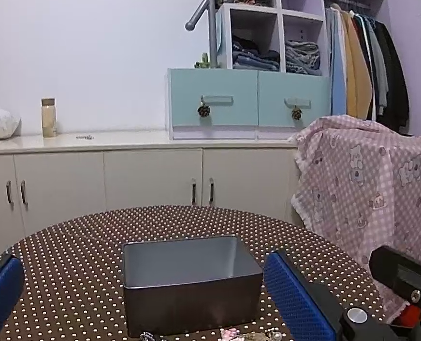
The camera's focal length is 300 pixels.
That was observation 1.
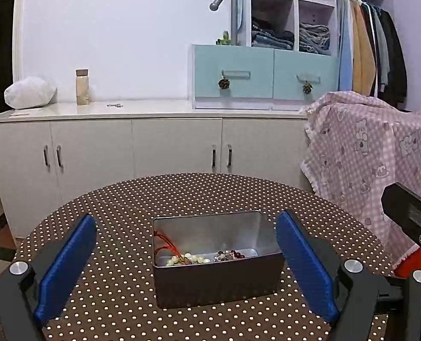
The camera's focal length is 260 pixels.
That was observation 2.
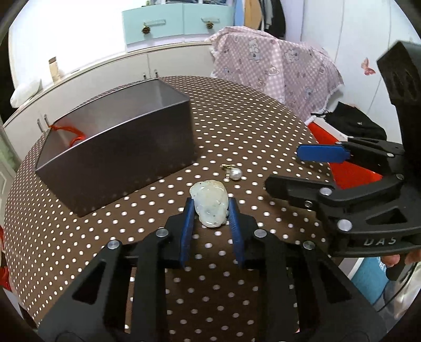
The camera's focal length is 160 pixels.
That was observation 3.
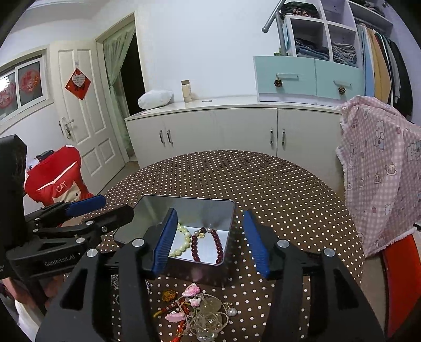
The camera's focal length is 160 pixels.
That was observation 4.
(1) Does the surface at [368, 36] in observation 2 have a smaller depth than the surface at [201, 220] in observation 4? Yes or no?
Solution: No.
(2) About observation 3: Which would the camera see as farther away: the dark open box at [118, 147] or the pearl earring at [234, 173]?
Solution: The pearl earring.
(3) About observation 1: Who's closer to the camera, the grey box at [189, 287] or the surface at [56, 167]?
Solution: The grey box at [189, 287].
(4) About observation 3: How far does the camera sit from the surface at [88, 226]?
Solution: Roughly 0.11 m.
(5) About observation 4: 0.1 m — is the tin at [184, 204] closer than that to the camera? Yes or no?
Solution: No.
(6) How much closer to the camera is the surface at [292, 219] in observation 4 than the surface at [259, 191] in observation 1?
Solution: 0.97 m.
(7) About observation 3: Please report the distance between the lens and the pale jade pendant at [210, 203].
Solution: Roughly 0.12 m.
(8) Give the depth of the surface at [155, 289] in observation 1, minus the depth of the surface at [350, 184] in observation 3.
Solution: -0.46 m.
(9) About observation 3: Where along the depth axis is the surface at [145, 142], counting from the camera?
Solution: Roughly 0.11 m.
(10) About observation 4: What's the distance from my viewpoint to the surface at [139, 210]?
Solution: Roughly 0.22 m.
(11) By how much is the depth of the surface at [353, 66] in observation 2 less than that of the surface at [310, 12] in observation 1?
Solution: 0.22 m.
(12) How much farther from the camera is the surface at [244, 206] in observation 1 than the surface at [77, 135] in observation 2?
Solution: 0.20 m.
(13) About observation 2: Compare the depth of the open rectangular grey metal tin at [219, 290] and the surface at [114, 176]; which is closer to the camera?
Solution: The open rectangular grey metal tin at [219, 290].
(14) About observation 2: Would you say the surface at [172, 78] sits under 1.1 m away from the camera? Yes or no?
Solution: No.
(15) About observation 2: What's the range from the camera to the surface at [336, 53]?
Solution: Roughly 1.14 m.
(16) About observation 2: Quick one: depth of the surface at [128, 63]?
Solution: Roughly 1.34 m.
